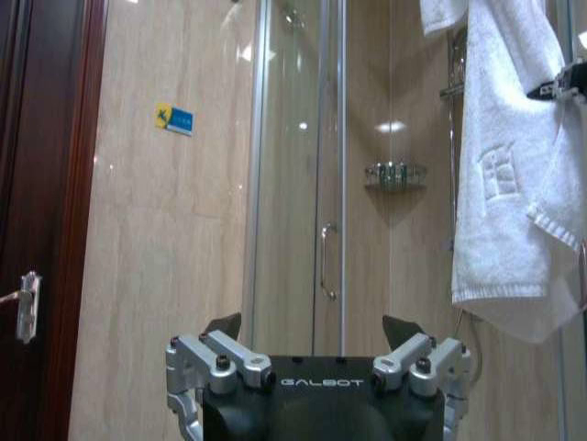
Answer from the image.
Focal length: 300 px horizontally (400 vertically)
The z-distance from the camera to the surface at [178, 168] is 40 in.
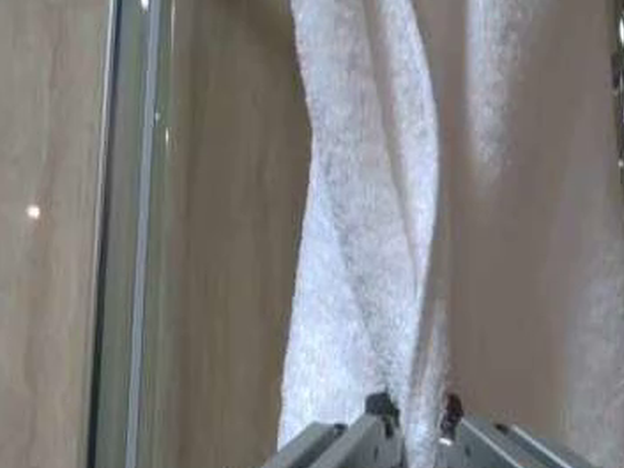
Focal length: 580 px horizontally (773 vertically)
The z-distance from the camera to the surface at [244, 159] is 41 in.
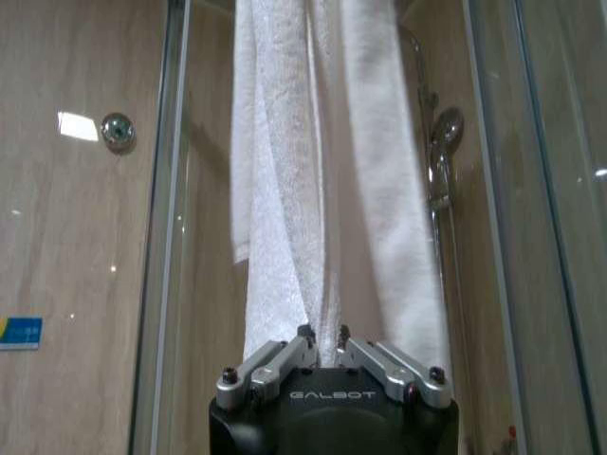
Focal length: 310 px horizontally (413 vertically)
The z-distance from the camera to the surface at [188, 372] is 35 in.
